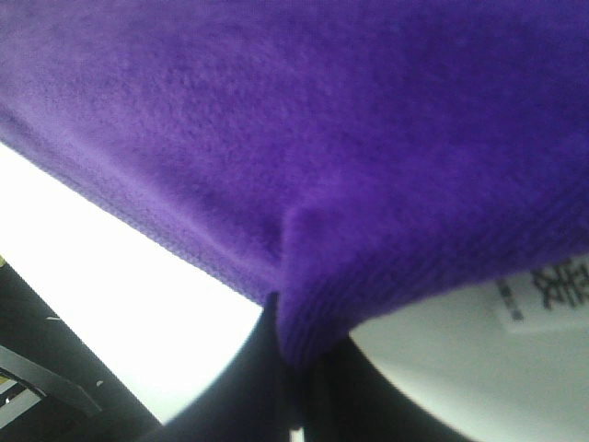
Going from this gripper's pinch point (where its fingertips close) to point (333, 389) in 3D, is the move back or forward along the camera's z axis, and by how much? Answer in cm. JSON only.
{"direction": "back", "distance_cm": 4.6}

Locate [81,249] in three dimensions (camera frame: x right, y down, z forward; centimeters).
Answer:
(-11.1, 2.3, 24.2)

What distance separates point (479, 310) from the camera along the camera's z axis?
0.350 ft

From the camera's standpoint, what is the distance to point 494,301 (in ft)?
0.34

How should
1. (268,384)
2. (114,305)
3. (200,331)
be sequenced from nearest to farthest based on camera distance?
(268,384) < (200,331) < (114,305)

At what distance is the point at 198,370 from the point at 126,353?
6.9cm

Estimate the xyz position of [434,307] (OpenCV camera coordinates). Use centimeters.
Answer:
(3.4, 2.5, 11.3)

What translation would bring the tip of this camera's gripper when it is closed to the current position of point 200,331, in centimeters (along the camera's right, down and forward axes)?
(-4.1, 2.4, 8.1)

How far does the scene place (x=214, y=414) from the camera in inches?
2.64

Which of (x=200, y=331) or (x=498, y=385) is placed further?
(x=200, y=331)

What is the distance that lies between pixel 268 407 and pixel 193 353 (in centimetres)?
15.7

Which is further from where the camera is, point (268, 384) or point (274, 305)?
point (274, 305)

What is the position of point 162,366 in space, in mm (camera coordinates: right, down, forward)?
(-69, 85, 244)

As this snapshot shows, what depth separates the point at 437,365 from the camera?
12.0 centimetres

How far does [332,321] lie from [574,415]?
0.06 m

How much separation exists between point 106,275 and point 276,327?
0.556 ft

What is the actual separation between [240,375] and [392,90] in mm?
67

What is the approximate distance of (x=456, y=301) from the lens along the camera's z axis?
4.31 inches

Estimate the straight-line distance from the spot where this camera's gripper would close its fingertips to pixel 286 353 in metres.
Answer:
0.03

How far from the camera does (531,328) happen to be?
0.10 meters

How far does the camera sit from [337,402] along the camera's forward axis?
0.230 ft

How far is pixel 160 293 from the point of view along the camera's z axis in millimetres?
209

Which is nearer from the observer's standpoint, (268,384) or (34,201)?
(268,384)

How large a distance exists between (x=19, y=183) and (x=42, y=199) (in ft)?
0.07

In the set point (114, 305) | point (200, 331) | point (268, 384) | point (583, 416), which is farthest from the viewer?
point (114, 305)

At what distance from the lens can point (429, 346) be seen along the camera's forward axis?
0.12 meters

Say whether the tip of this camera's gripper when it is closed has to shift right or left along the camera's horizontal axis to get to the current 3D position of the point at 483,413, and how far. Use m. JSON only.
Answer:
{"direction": "right", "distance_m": 0.047}
